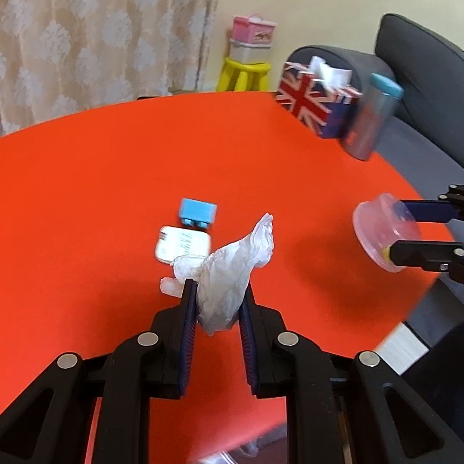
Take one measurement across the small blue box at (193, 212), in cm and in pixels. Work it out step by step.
Actual span ≈ 3.4 cm
Endpoints: (179, 210), (214, 217)
Apparent span = √((214 − 179)² + (217 − 210)²) = 36 px
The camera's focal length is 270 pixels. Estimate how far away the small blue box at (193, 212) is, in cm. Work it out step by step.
Distance = focal length × actual span ÷ apparent span = 270 × 3.4 ÷ 36 = 25.5 cm
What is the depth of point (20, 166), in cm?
30.5
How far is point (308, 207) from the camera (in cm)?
32.4
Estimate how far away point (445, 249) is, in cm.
11.6
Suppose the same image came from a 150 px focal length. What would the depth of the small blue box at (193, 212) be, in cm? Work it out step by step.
Distance = focal length × actual span ÷ apparent span = 150 × 3.4 ÷ 36 = 14.2 cm
